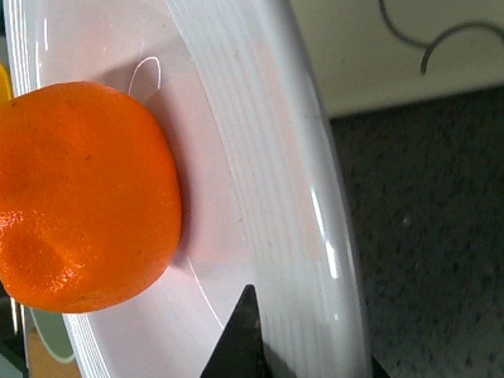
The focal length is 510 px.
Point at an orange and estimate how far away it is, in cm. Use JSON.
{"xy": [76, 196], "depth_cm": 13.9}
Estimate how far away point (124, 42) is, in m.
0.170
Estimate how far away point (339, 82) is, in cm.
21.2
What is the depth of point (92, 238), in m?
0.140
